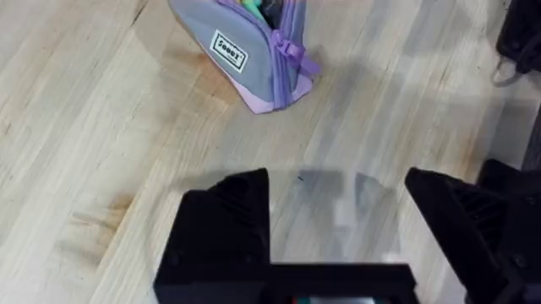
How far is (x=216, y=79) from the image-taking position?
0.331 metres

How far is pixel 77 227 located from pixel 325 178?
0.824ft

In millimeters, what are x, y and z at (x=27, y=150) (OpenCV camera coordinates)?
(-241, -4, 308)

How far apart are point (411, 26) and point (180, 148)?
29.5 cm

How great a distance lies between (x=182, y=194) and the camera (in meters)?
0.310

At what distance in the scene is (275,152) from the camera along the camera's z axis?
1.058 feet

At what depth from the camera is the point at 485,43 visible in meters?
0.358

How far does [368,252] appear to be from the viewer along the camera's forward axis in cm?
31.2

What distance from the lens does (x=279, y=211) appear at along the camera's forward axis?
1.024 feet

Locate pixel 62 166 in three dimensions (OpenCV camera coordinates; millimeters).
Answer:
(-205, 12, 308)

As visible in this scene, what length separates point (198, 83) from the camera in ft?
1.081

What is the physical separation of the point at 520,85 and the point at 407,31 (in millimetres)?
143

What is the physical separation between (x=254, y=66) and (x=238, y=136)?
0.077 m

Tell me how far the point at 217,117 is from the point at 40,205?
0.192 metres

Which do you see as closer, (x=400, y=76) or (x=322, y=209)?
(x=322, y=209)

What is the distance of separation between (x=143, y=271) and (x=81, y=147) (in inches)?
5.48

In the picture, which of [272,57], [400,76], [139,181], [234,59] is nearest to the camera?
[272,57]

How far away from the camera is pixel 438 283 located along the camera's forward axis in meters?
0.311

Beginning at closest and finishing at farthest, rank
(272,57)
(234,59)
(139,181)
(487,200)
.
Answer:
1. (487,200)
2. (272,57)
3. (234,59)
4. (139,181)

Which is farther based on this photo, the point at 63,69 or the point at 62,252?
the point at 63,69

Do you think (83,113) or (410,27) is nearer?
(83,113)

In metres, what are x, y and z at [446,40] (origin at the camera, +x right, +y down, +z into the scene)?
(0.206, -0.133, 0.355)

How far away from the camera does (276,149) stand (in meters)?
0.323
